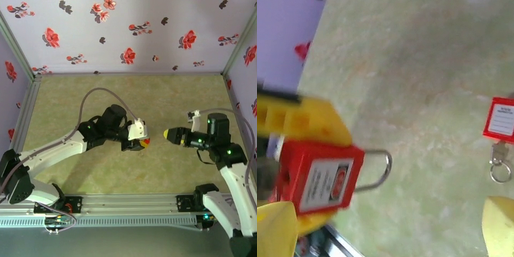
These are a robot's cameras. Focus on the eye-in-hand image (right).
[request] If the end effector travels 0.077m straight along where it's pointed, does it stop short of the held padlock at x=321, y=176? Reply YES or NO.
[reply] NO
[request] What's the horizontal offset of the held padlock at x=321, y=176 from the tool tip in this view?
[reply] Left: 34mm
